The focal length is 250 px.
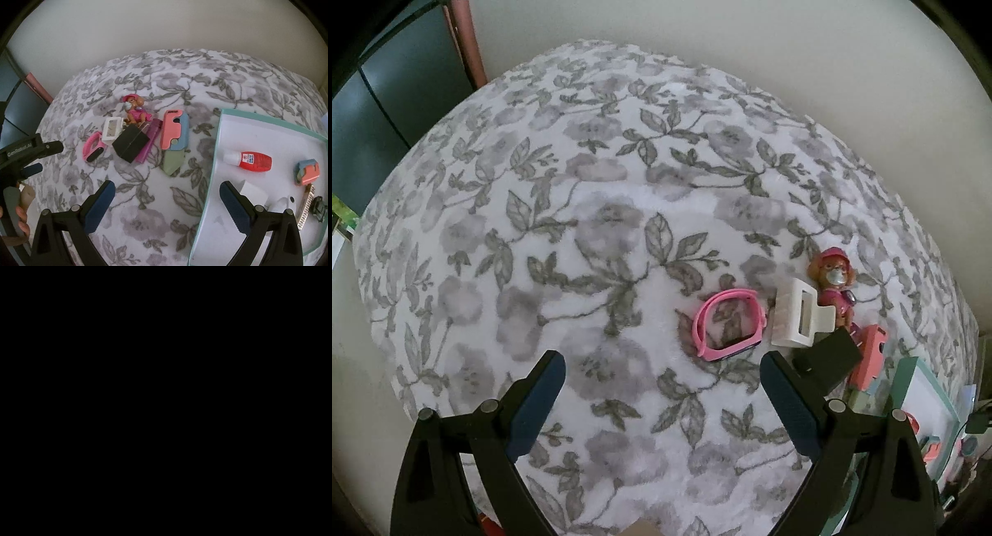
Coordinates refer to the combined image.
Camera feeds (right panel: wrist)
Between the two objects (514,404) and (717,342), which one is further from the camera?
(717,342)

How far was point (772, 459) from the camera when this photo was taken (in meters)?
0.164

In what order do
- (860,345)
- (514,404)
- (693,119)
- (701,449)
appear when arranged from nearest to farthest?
(514,404)
(701,449)
(860,345)
(693,119)

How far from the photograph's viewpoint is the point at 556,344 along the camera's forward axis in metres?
0.184

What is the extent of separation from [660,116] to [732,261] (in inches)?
8.31

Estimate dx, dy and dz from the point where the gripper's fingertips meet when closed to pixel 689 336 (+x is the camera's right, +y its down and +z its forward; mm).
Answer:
(22, 7, 63)

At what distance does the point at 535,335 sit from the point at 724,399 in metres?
0.159

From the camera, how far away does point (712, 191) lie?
8.79 inches

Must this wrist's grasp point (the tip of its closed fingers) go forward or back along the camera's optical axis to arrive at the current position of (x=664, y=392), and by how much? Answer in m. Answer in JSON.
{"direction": "forward", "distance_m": 0.049}

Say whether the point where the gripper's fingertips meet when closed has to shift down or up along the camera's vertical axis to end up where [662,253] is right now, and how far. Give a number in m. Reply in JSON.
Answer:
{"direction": "up", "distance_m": 0.060}

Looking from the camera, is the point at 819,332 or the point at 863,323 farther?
the point at 863,323

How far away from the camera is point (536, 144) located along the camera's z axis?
9.79 inches

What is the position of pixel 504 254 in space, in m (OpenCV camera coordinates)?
(-0.145, -0.026, 0.203)

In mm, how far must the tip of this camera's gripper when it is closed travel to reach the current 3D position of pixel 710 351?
59

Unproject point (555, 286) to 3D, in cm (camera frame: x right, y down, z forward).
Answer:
(-8.7, 0.3, 19.8)

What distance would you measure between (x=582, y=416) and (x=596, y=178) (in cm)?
21.9

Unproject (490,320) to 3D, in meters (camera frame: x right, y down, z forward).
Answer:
(-0.150, 0.032, 0.185)

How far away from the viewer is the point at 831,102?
27.5 centimetres

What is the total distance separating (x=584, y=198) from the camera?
0.724ft

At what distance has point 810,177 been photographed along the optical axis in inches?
10.16

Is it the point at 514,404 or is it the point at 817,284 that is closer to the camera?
the point at 514,404

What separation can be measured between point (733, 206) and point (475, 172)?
30.9 cm

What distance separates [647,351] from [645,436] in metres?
0.067

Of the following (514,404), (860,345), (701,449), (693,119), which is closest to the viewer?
(514,404)

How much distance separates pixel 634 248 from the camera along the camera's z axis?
0.212 m

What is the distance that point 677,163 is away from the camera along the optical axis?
0.809 ft

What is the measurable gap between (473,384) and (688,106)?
406 mm
